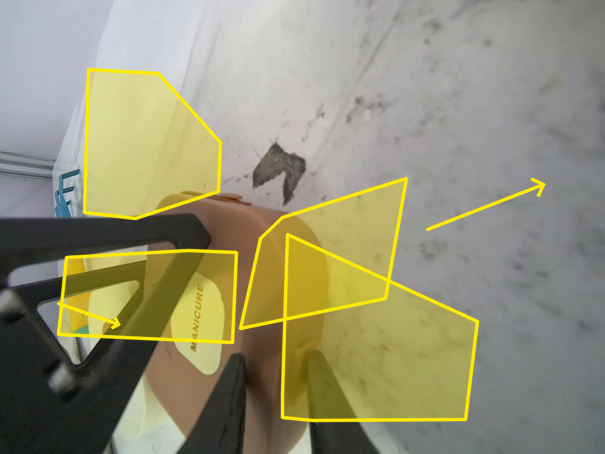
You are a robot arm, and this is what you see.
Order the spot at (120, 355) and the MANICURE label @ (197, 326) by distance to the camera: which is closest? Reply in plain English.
the spot at (120, 355)

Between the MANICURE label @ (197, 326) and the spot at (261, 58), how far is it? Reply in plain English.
About 126 millimetres, straight-line.

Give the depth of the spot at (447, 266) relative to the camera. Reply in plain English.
Its depth is about 83 millimetres.

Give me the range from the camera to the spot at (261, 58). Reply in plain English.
Depth: 127 millimetres.

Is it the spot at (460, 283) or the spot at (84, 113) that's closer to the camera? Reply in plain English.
The spot at (460, 283) is nearer the lens.

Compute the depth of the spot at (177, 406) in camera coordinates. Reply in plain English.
Its depth is about 121 millimetres.

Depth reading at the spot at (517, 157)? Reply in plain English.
The camera is 74 millimetres from the spot at (517, 157).

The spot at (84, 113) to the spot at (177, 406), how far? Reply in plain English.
approx 394 millimetres

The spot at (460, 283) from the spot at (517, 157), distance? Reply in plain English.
About 35 millimetres apart.

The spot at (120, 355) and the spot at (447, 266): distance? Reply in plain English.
Somewhere around 98 millimetres.

